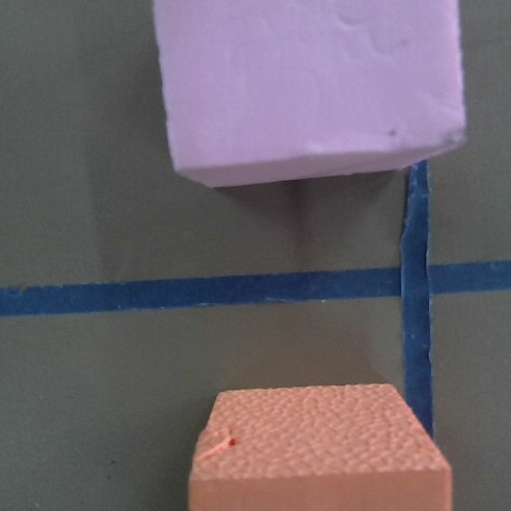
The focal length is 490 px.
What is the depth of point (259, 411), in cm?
14.7
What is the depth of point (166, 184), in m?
0.164
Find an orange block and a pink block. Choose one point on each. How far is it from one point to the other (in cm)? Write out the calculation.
Orange block: at (318, 448), depth ≈ 12.0 cm
Pink block: at (308, 84), depth ≈ 10.4 cm
Offset across the image ≈ 8.3 cm
Depth offset = 12.0 - 10.4 = 1.6 cm
Straight-line distance = sqrt(offset across the image^2 + depth offset^2) = sqrt(8.3^2 + 1.6^2) = 8.5 cm
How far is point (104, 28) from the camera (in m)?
0.160
